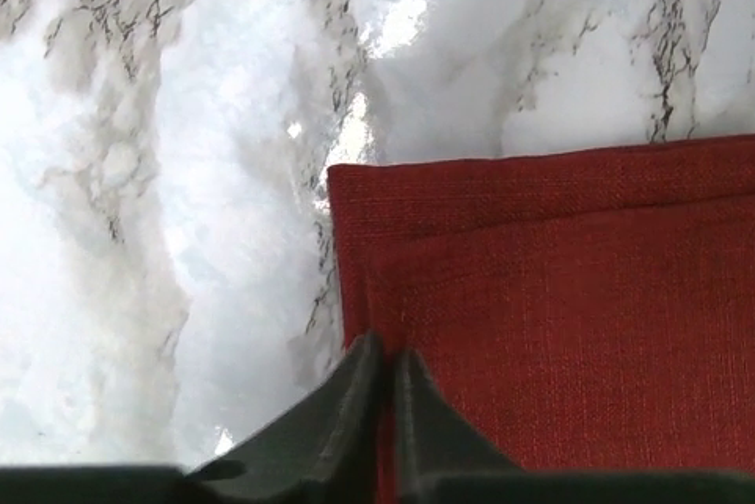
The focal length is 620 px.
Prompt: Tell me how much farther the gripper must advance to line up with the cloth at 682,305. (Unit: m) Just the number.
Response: 0.027

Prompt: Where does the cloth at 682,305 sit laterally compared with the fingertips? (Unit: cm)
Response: right: 8.4

